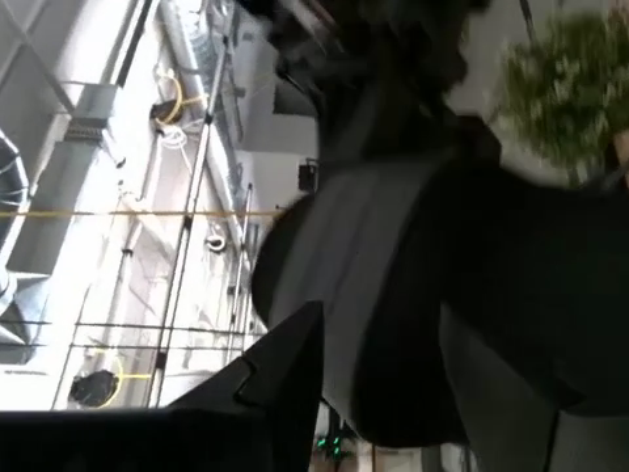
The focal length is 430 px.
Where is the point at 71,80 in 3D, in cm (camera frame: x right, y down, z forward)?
(-174.7, -111.9, 314.8)

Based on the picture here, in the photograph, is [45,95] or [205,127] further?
[205,127]

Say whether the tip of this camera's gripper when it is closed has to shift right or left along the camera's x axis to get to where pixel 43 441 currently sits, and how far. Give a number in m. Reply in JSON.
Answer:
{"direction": "left", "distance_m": 0.039}

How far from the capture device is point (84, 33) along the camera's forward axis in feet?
10.591

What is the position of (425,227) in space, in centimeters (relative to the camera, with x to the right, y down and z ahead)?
(3.3, -0.3, 12.4)

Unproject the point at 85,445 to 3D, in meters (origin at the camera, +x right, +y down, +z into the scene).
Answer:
(-0.019, 0.018, 0.037)

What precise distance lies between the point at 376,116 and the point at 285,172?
5888 millimetres

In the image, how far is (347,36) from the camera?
0.184m

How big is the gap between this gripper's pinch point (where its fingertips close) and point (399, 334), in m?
0.017

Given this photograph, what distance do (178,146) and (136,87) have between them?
97.5 centimetres

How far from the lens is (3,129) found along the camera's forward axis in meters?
2.626

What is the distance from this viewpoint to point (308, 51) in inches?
8.11

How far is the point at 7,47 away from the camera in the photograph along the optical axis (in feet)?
8.493

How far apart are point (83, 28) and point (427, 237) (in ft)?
12.636

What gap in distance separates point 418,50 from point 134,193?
12.483ft

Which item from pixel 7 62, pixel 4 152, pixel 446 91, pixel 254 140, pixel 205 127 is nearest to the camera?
pixel 446 91

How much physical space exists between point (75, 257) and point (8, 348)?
0.635m

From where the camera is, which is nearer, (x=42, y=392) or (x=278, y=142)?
(x=42, y=392)

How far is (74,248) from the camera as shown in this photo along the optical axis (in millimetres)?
2825

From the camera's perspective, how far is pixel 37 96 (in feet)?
9.429

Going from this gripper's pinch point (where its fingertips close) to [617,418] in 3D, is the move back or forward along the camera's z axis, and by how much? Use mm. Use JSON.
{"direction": "back", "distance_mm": 65}

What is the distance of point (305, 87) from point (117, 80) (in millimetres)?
3605

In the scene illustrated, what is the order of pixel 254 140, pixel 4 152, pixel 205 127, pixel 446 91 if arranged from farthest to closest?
pixel 254 140, pixel 205 127, pixel 4 152, pixel 446 91

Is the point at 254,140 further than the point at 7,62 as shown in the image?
Yes

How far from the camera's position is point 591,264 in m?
0.116

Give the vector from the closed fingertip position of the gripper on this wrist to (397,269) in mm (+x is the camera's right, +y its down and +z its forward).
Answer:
(8, -10, 14)

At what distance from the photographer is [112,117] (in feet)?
10.293
